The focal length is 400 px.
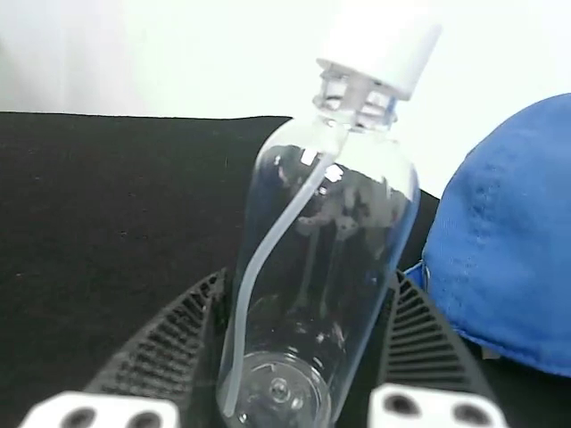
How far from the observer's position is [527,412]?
15.3 centimetres

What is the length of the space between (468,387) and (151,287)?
13.2 centimetres

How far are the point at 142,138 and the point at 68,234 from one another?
0.127m

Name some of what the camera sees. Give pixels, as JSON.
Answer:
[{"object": "clear plastic bottle", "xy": [317, 294]}]

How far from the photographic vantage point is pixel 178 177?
266 millimetres

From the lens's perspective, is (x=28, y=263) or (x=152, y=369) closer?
(x=152, y=369)

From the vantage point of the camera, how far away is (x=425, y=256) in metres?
0.196

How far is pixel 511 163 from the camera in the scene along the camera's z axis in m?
0.176

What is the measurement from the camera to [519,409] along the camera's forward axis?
0.153m

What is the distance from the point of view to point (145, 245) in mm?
198

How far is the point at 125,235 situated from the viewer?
0.202 m

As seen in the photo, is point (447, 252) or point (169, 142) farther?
point (169, 142)

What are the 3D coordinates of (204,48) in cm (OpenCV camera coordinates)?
(-11.6, -25.0, 62.9)

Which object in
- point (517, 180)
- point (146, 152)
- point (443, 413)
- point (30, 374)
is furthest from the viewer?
point (146, 152)

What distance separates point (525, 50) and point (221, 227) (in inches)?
11.41

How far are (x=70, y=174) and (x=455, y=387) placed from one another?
0.233 metres

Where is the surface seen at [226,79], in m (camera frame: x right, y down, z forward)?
(-0.082, -0.199, 0.619)

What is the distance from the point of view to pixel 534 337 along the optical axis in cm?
15.6
